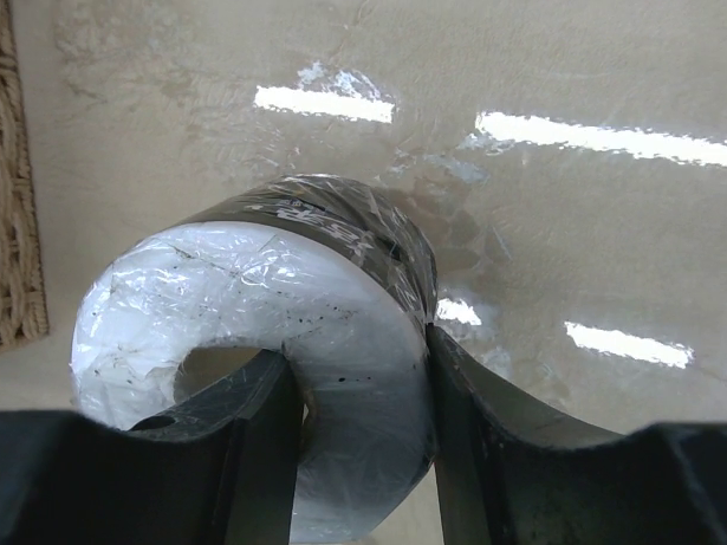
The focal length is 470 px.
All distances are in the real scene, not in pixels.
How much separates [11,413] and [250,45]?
254 millimetres

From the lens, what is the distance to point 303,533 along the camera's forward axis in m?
0.133

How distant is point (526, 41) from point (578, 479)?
0.713 ft

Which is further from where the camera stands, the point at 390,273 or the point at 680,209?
the point at 680,209

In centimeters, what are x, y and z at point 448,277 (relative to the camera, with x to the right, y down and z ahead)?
(4.5, 0.3, 24.7)

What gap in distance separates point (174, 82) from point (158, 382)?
20.6 cm

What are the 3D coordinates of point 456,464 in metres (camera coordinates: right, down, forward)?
(0.020, 0.042, 0.099)

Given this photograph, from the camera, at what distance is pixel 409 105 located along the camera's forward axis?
0.234 metres

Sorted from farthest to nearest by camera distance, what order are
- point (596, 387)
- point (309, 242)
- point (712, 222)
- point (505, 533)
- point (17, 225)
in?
point (17, 225) > point (596, 387) > point (712, 222) > point (309, 242) > point (505, 533)

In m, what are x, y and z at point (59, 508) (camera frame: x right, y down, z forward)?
(-0.024, 0.019, 0.036)

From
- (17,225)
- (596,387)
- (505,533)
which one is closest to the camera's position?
(505,533)

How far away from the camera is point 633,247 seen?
0.721 feet

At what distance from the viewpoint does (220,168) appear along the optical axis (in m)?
0.269

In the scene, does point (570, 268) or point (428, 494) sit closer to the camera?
point (570, 268)

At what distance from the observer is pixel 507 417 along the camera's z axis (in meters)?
0.077

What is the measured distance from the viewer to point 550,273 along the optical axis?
232mm

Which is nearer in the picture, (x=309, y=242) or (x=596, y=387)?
(x=309, y=242)

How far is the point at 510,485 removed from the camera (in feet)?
0.207

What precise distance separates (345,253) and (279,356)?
1.19 inches

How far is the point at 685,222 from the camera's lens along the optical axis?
21.2cm

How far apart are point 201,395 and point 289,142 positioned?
190 millimetres

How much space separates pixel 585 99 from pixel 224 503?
22.2cm

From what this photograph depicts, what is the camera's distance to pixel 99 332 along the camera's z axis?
121 millimetres
